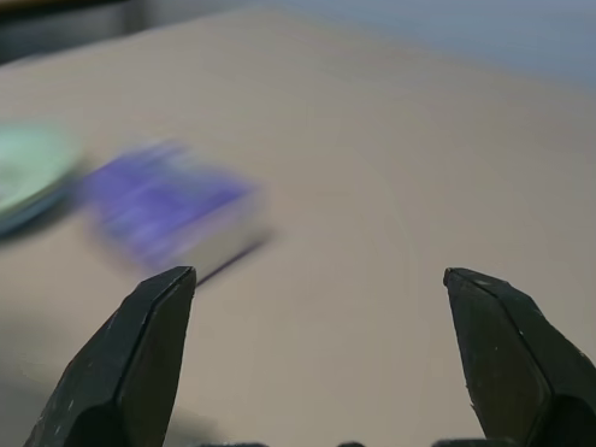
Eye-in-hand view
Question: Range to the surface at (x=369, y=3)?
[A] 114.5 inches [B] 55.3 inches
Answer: [B] 55.3 inches

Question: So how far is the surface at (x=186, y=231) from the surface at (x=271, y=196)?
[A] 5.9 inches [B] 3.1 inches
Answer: [A] 5.9 inches

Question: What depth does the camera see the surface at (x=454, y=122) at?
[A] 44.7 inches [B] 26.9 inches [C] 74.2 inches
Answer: [B] 26.9 inches

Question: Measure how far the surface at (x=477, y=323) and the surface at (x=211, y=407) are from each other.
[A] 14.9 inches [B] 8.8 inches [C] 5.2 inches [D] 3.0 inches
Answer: [B] 8.8 inches

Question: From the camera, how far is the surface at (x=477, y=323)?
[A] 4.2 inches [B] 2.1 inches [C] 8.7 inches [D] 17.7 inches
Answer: [A] 4.2 inches

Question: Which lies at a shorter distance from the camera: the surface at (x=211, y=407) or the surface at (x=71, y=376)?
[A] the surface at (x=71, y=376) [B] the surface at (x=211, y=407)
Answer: [A] the surface at (x=71, y=376)

